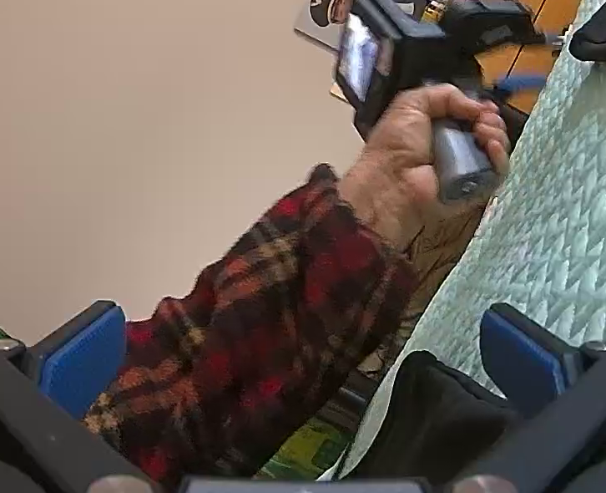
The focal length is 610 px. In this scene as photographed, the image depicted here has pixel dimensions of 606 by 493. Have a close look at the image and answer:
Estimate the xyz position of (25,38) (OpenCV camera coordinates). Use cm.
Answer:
(-102.2, -73.4, 202.7)

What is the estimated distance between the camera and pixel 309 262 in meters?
0.389

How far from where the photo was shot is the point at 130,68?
6.497 feet

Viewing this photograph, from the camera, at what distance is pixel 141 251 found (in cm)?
193.0

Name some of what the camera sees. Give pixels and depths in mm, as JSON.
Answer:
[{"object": "woven plaid sleeve", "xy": [271, 287], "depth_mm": 383}]

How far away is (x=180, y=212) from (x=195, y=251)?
0.427 ft

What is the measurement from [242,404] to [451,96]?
253mm

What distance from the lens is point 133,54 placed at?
198.5cm

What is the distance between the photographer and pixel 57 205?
1.970 meters

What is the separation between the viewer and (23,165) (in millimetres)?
1992

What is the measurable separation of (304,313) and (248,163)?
156.7 cm

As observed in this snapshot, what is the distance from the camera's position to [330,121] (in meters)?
1.902

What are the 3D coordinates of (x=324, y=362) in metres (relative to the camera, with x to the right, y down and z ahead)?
(0.013, 0.072, 0.385)

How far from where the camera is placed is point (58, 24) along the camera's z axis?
2.019m
